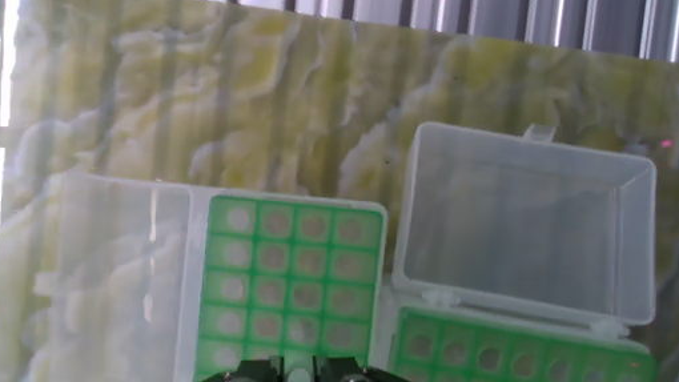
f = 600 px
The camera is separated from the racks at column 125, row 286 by 41.2 cm.
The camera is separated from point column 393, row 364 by 28.7 cm.
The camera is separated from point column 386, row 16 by 41.7 cm.
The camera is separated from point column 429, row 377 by 28.8 cm.
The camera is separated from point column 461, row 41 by 41.6 cm.
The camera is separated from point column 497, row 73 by 41.7 cm.
